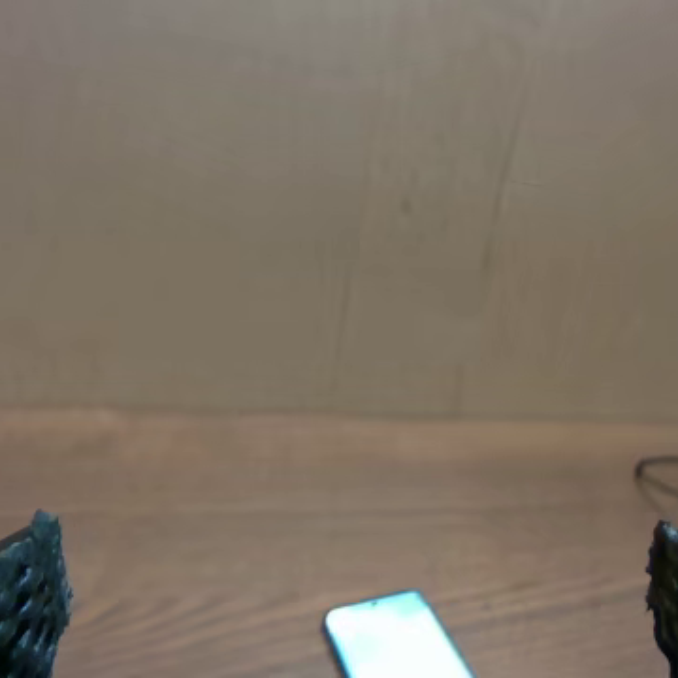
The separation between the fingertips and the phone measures 34.5 cm.
